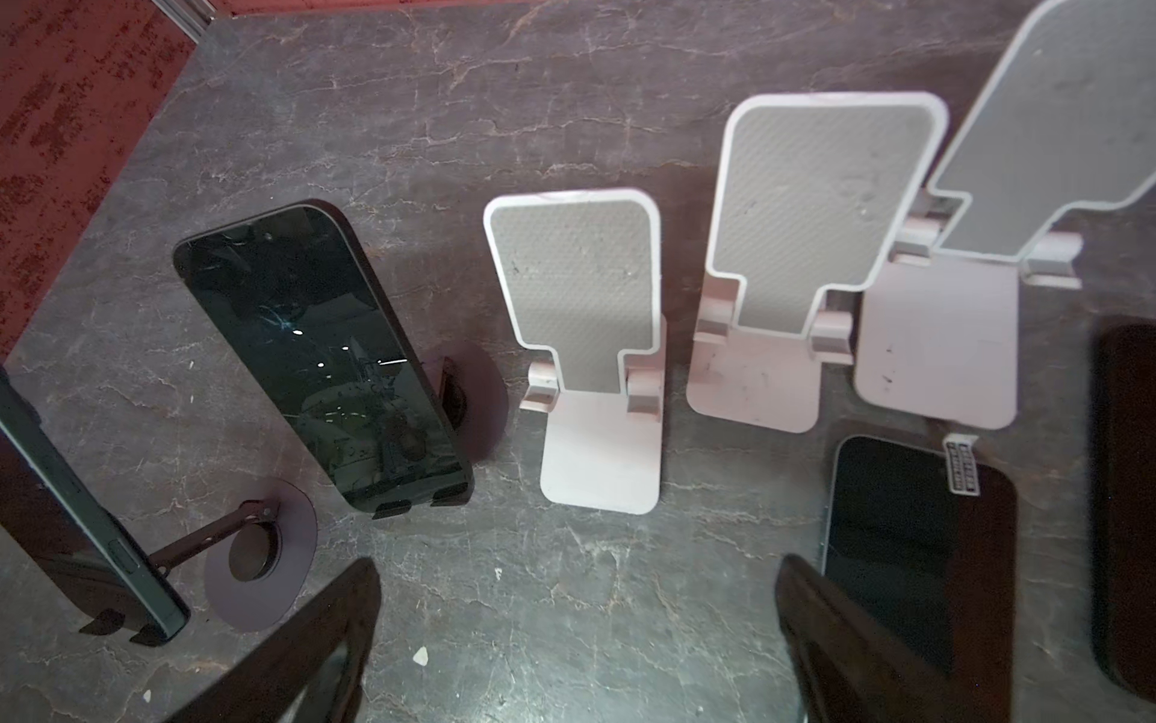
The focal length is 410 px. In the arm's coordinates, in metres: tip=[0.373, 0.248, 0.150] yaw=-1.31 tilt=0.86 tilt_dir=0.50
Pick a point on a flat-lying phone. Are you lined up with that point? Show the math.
Flat-lying phone: at (106, 596)
Going straight down, the gripper lands at: (634, 542)
Offset right in the picture: about -0.233 m
Offset up in the picture: about -0.019 m
Picture right, in the arm's axes = (cos(yaw), sin(yaw)) = (cos(-1.31), sin(-1.31)) = (0.258, -0.966)
Picture up, in the arm's axes = (-sin(yaw), cos(yaw)) = (0.966, 0.258)
Move = offset right * picture right + offset up * picture up = -0.233 * (0.258, -0.966) + (-0.019) * (0.966, 0.258) = (-0.078, 0.220) m
New position = tip + move = (0.373, 0.248) + (-0.078, 0.220) = (0.295, 0.468) m
Length of the move = sqrt((-0.078)^2 + 0.220^2) = 0.233 m
Lined up (within 0.02 m)? 0.233 >= 0.02, so no
